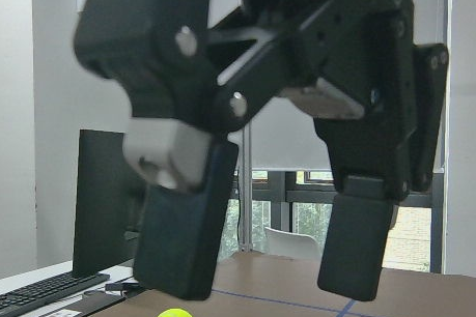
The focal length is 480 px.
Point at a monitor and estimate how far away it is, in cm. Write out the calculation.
Location: (111, 191)
Endpoints: (106, 267), (114, 133)
Span in the image = sqrt((114 - 106)^2 + (267 - 133)^2) = 134 px
Real span ≈ 31.4 cm
Distance = focal length * real span / span in the image = 480 * 31.4 / 134 = 112.5 cm
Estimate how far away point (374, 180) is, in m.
0.185
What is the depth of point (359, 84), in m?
0.160
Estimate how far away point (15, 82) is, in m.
2.382
